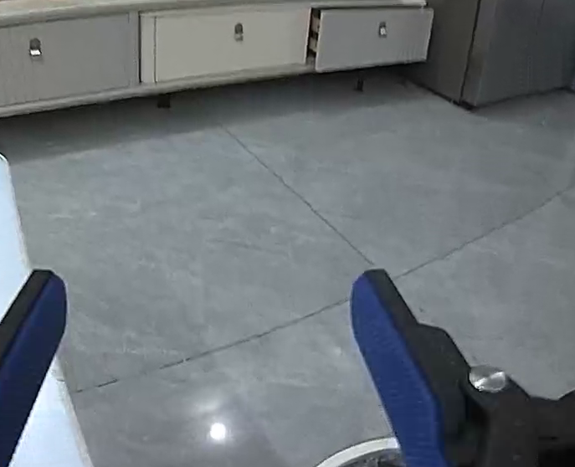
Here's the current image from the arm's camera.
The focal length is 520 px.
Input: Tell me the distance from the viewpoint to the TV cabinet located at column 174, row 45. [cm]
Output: The TV cabinet located at column 174, row 45 sits about 142.9 centimetres away.
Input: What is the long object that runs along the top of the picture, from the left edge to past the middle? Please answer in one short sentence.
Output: It is a low cabinet with drawers.
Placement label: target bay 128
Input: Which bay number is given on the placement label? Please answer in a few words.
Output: Bay 128.
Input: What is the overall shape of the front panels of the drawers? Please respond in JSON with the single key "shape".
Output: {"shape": "rectangular"}
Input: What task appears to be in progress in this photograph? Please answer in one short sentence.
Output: The gripper appears to be moving across a room near a low cabinet, although the exact task is not clear.
